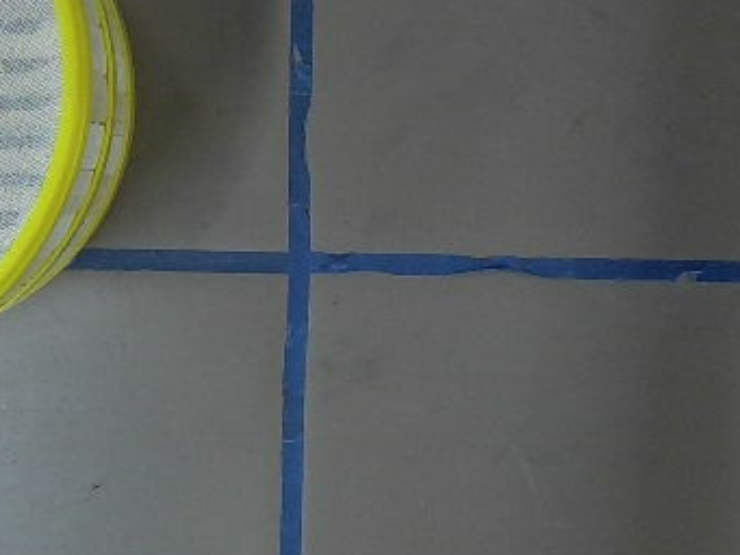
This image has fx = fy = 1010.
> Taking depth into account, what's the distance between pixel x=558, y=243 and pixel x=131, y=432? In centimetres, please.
21.6 centimetres
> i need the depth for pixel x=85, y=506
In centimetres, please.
47.1 centimetres
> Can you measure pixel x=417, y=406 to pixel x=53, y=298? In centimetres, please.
17.7 centimetres
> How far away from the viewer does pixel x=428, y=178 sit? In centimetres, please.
46.1 centimetres
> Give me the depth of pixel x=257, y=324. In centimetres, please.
46.4 centimetres
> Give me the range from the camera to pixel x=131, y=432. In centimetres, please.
46.7 centimetres
